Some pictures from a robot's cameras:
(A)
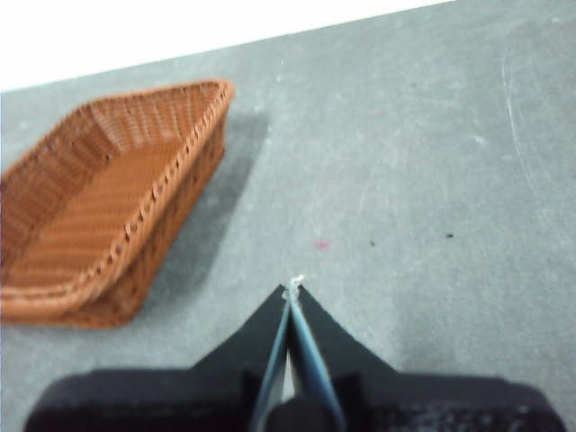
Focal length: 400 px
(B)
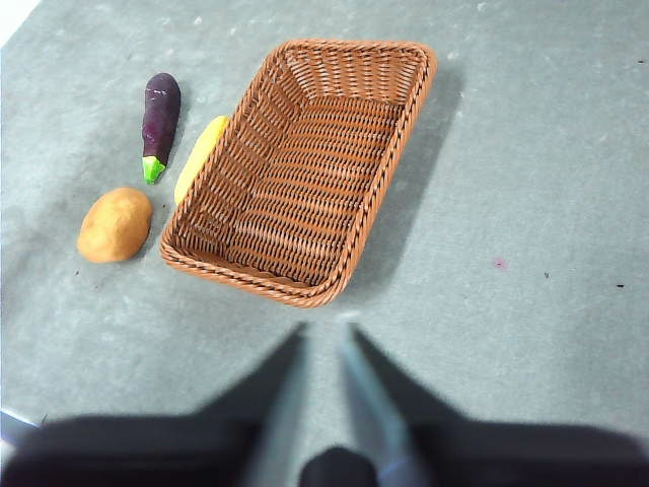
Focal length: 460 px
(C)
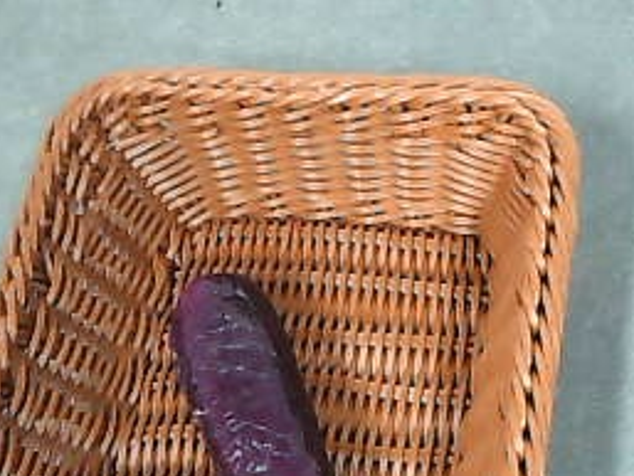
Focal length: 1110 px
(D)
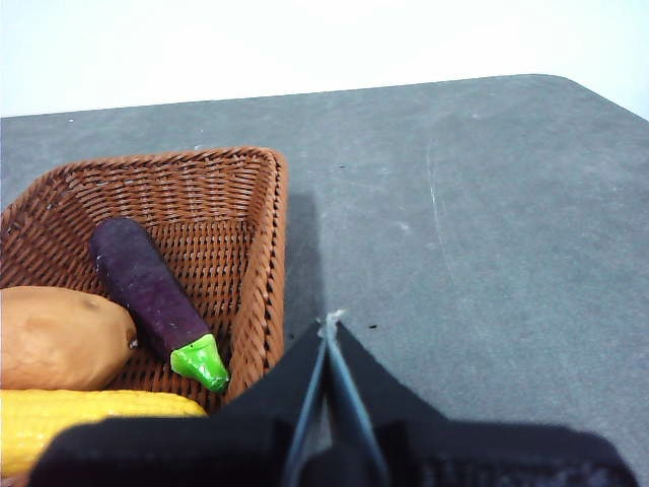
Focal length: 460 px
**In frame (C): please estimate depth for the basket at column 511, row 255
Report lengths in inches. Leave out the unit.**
15.0

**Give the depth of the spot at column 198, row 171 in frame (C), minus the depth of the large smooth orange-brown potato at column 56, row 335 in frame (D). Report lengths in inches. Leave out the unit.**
9.0

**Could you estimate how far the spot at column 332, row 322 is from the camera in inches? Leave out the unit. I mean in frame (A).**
4.0

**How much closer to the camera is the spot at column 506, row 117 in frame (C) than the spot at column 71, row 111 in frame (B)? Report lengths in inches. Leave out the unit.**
11.5

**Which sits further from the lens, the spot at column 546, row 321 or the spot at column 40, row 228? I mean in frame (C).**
spot at column 40, row 228

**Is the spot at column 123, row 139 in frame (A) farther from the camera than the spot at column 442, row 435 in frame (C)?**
Yep

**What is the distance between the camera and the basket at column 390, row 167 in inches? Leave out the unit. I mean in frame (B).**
15.6

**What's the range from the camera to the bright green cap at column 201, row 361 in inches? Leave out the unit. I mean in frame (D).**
9.3

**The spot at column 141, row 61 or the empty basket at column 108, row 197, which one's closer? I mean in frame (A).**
empty basket at column 108, row 197

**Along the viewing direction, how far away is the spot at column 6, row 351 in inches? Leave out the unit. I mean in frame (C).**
14.9

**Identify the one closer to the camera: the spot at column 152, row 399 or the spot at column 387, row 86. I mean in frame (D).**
spot at column 152, row 399

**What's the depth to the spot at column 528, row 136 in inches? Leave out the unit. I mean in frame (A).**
13.5

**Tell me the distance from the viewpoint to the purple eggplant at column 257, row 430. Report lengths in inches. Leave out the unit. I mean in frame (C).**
14.2

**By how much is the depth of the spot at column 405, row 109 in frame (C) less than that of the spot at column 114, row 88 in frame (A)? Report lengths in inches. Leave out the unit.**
11.2

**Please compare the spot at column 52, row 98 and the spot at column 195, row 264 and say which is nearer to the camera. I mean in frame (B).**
spot at column 195, row 264

